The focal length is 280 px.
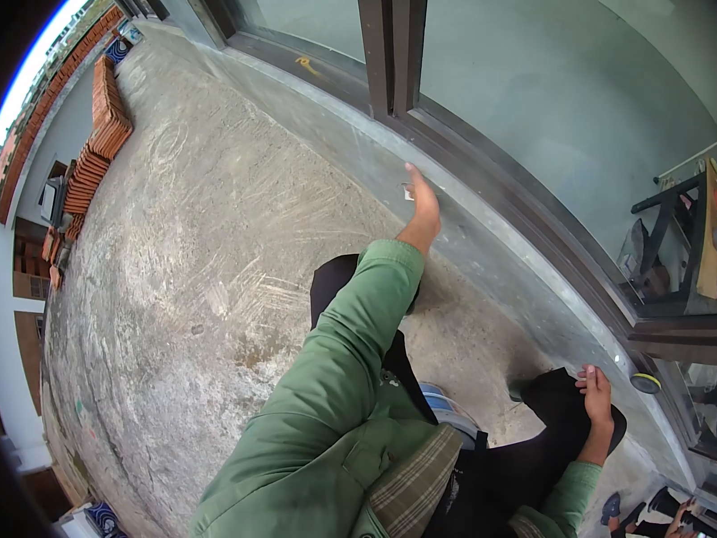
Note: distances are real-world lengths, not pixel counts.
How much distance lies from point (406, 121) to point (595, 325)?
0.580 metres

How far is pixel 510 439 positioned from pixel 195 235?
5.124ft

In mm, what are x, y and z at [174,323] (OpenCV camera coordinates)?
(-831, 234, 1016)

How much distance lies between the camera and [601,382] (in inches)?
14.36

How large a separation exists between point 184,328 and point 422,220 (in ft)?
3.558

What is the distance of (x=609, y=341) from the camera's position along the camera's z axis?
0.402 meters

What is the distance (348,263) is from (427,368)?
60.7 cm

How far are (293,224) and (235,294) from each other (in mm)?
353

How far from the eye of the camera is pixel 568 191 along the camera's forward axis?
759mm

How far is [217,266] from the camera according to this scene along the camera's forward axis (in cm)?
103.2

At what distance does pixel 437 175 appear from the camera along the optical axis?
19.62 inches

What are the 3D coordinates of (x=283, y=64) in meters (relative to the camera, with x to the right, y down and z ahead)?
(-0.221, -0.544, 0.576)

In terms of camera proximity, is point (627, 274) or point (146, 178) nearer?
point (627, 274)

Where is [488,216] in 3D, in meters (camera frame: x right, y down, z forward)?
(0.242, -0.100, 0.473)

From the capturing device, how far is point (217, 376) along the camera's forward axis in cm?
95.6

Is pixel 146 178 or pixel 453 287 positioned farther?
pixel 146 178

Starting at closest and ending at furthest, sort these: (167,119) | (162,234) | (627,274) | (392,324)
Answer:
(392,324)
(627,274)
(162,234)
(167,119)

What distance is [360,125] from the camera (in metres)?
0.545

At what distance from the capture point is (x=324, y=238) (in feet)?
3.261

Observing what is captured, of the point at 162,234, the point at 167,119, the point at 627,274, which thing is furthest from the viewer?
the point at 167,119

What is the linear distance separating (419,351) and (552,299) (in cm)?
52.3

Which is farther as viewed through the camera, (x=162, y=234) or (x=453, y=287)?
(x=162, y=234)

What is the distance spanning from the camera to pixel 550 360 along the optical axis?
2.714ft
